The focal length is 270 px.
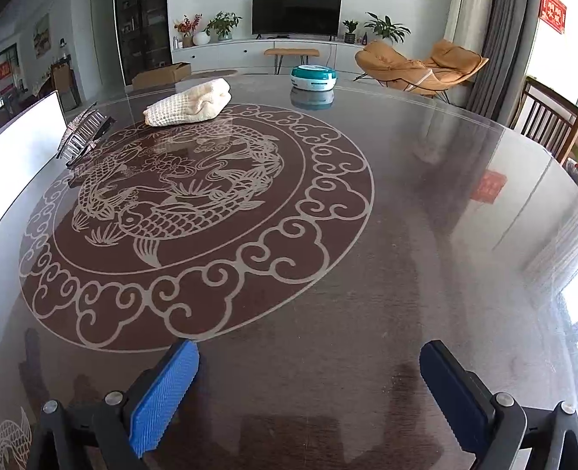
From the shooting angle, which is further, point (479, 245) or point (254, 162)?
point (254, 162)

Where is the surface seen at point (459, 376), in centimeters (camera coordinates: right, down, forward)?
(5.9, 4.8, 6.8)

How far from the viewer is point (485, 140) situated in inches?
12.47

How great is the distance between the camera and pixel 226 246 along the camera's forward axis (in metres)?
0.16

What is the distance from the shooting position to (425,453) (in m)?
0.07

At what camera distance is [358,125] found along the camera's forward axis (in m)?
0.29

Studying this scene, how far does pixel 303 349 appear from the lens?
0.377ft

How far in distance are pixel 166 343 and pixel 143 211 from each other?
0.364ft

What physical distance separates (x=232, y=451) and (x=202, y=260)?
0.10m

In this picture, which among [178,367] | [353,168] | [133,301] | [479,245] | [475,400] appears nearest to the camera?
[475,400]

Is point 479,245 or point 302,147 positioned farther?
point 302,147

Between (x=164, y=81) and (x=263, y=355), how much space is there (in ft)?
10.18

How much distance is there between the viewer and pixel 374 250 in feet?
0.51

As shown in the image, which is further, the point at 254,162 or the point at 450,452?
the point at 254,162

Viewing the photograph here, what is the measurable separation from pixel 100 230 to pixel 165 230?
65 millimetres

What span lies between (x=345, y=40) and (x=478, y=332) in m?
2.96

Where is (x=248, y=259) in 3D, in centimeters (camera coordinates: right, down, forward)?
(-2.3, 1.4, 15.1)

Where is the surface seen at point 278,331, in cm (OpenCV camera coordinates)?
(-0.5, 4.6, 12.1)

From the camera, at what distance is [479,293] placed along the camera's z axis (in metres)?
0.13

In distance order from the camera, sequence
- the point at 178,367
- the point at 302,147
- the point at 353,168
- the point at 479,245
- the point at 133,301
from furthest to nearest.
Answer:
the point at 302,147
the point at 353,168
the point at 479,245
the point at 133,301
the point at 178,367

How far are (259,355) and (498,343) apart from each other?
136 mm

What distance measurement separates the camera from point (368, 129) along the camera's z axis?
0.922 ft

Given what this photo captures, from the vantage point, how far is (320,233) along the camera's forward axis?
0.17 meters
